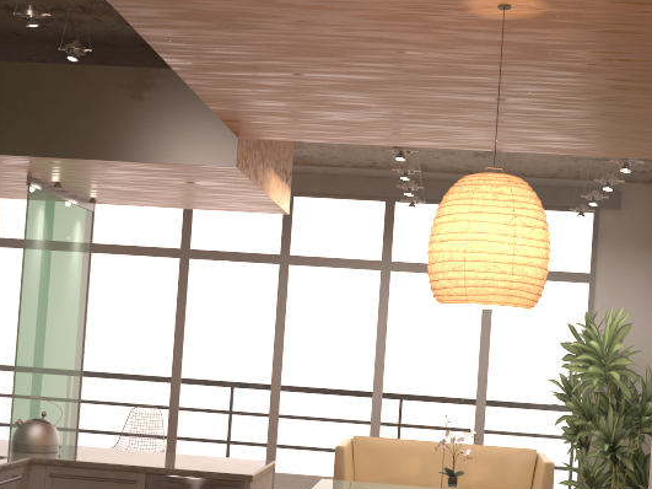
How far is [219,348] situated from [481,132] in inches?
221

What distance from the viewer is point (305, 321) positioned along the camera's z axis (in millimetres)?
10799

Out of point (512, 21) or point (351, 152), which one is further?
point (351, 152)

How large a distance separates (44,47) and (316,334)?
4.57 metres

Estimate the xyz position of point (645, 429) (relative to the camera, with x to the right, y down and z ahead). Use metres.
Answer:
(2.60, 1.50, 8.70)

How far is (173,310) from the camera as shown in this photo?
10958 mm

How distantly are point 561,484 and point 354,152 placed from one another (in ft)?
12.4

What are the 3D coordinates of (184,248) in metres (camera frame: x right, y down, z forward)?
(-1.43, 0.05, 11.00)

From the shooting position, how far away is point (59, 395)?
822 centimetres

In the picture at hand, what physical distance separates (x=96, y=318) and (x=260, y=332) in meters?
1.70

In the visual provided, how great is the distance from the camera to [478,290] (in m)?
3.51

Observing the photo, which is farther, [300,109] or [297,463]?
[297,463]

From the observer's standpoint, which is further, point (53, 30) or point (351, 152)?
point (351, 152)

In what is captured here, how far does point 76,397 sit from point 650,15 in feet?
20.0

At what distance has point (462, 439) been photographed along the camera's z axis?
7799 mm

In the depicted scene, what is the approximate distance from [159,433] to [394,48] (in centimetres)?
697

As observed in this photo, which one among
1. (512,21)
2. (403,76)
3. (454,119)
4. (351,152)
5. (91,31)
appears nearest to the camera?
(512,21)

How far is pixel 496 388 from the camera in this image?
34.5 ft

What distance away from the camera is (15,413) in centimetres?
739

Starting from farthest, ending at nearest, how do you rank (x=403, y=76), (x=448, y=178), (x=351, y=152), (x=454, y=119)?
(x=448, y=178) > (x=351, y=152) > (x=454, y=119) > (x=403, y=76)

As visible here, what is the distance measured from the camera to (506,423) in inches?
412

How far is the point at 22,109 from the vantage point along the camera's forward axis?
21.9ft

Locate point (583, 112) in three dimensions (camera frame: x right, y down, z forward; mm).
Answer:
(1234, -628, 5226)
